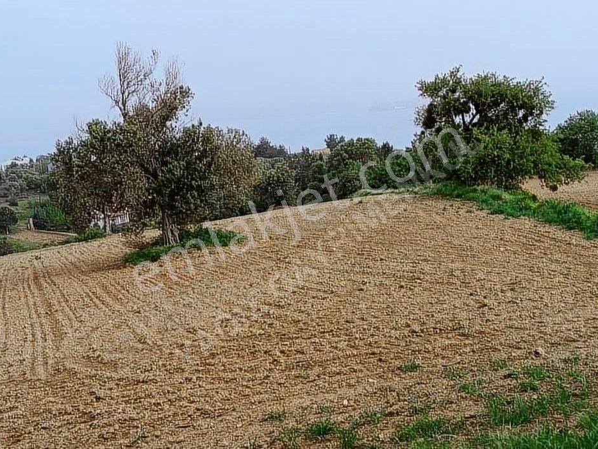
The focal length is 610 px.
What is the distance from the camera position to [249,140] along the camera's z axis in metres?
11.7

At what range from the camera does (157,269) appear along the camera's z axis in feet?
33.4

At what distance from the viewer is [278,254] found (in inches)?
408

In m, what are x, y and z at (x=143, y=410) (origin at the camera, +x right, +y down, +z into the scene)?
(-1.08, 1.29, 4.25)

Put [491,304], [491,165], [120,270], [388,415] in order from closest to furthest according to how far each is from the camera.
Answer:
[388,415], [491,304], [120,270], [491,165]

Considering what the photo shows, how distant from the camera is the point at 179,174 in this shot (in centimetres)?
1078

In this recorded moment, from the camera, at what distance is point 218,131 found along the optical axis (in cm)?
1119

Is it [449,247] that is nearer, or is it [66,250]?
[449,247]

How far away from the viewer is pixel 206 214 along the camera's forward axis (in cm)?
1124

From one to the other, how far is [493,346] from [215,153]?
7.33 m

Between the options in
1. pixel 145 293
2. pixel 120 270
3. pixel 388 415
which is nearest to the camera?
pixel 388 415

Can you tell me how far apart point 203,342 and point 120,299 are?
2913 mm

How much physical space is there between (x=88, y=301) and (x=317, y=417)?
5.62 metres

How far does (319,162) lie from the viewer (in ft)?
104

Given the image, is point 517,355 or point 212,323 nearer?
point 517,355

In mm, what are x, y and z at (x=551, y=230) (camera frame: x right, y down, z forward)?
(4099, 98, 9858)

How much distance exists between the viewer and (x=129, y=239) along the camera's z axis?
11846 mm

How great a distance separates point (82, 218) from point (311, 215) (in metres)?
6.46

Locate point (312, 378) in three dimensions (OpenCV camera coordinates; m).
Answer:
(0.10, 1.13, 4.49)

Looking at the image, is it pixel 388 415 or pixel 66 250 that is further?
pixel 66 250

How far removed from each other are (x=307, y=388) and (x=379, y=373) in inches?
21.2

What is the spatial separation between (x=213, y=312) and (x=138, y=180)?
13.9ft

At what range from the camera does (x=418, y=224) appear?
11759 millimetres
